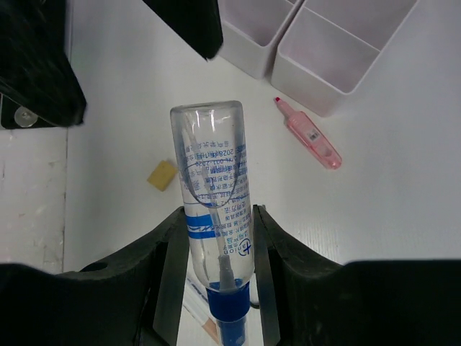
[request] Zoomed in at the bottom of this image and scrolling up, which of the blue cap at <229, 304> or the yellow block at <163, 175> comes into view first?
[A] the blue cap
[B] the yellow block
[reply] A
[request] Suppose you tipped the photo onto its side so its top edge faced right. Which of the yellow block at <163, 175> or the blue cap at <229, 304> would sit nearer the left edge?
[A] the blue cap
[B] the yellow block
[reply] A
